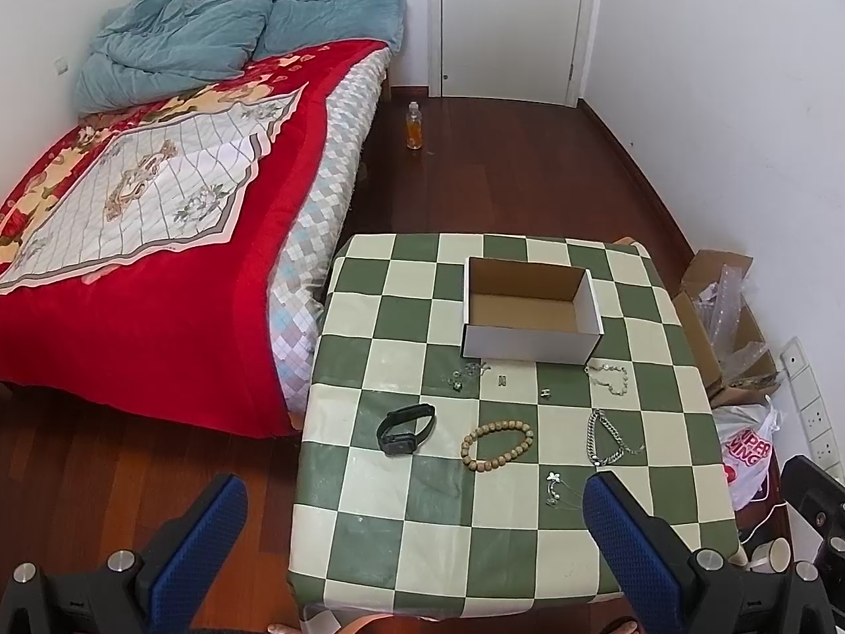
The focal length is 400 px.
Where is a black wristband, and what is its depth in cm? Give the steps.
Pixel: (406, 429)
Edges: (376, 439), (435, 423)
Size in pixels = √((435 − 376)² + (439 − 423)²) = 61 px
Actual size ≈ 7.4 cm
Distance from the camera = focal length × actual size / size in pixels = 400 × 7.4 / 61 = 48.5 cm
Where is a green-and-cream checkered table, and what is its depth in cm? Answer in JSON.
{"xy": [478, 541], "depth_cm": 40.6}
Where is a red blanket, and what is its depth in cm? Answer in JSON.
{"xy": [181, 320], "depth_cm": 55.5}
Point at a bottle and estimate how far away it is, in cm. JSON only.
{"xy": [414, 126], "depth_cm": 160.9}
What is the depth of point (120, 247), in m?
0.646
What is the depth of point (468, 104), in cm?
203.0
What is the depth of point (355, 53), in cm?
129.7
